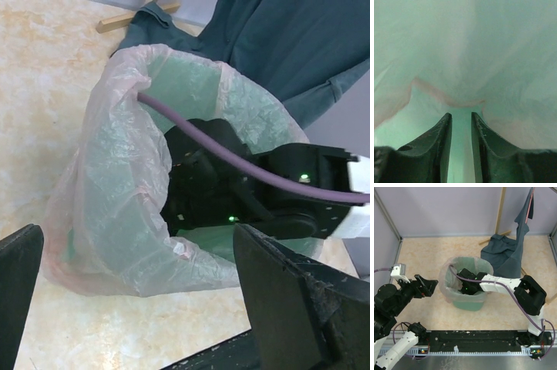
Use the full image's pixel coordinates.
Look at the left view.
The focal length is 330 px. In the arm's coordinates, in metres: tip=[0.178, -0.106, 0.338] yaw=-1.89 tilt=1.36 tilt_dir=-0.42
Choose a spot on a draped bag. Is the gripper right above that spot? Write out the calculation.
Draped bag: at (113, 193)
Spot straight below the gripper: (16, 307)
Error right in the image ≈ 0.018 m
Error up in the image ≈ 0.052 m
Image right, in the arm's axes = (cos(yaw), sin(yaw)) = (cos(-1.89), sin(-1.89)) = (-0.314, -0.949)
Image up, in the arm's axes = (-sin(yaw), cos(yaw)) = (0.949, -0.314)
Move = error right × image right + error up × image up = 0.018 × (-0.314, -0.949) + 0.052 × (0.949, -0.314) = (0.044, -0.033) m
Goal = tip + move = (0.178, -0.106) + (0.044, -0.033) = (0.222, -0.139) m
Distance to move = √(0.044² + (-0.033)²) = 0.055 m
Lined up (within 0.02 m)? 0.055 ≥ 0.02, so no
